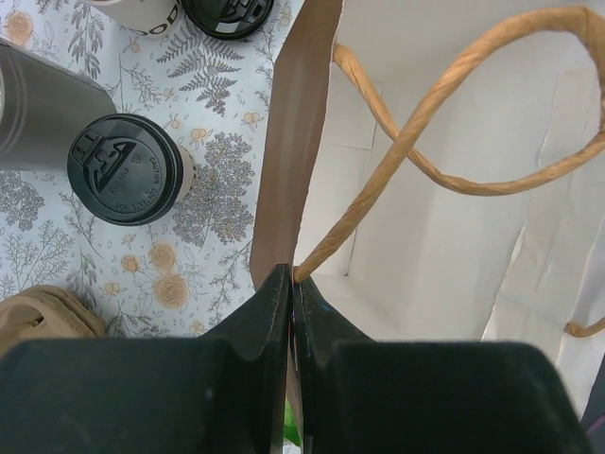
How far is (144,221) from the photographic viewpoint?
301 mm

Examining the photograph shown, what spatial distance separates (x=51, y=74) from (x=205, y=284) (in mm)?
246

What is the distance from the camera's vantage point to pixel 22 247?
419 millimetres

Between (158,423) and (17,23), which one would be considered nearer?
(158,423)

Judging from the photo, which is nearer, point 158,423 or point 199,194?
point 158,423

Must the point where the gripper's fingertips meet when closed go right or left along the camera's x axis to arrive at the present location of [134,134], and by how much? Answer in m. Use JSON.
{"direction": "left", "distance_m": 0.122}

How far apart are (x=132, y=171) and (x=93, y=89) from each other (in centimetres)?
14.4

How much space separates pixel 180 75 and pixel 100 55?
8.7 centimetres

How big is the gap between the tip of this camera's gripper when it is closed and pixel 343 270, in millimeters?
246

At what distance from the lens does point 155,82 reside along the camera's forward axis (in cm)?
39.2

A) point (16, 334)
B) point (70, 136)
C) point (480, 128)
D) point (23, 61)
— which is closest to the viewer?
point (480, 128)

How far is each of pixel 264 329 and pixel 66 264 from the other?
0.424 meters

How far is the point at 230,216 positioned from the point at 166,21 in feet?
0.664

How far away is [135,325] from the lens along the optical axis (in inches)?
16.97

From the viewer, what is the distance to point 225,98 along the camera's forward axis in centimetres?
39.4

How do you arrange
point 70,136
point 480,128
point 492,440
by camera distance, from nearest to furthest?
point 492,440
point 480,128
point 70,136

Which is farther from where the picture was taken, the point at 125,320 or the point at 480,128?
the point at 125,320

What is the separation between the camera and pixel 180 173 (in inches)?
11.79

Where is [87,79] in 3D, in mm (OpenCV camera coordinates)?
(-211, -153, 372)

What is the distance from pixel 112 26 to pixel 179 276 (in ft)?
0.904

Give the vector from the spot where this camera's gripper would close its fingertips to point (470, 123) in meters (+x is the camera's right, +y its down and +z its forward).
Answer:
(0.120, -0.090, 0.099)

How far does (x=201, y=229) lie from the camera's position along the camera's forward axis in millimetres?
414

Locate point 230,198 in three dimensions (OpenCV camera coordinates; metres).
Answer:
(-0.071, -0.036, 0.409)

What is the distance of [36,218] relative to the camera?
1.360ft

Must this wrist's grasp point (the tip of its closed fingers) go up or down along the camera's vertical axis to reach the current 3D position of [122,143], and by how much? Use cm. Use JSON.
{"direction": "up", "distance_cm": 8.6}

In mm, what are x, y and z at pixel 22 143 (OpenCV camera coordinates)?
(-208, -66, 279)

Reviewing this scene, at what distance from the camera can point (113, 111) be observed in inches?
15.42
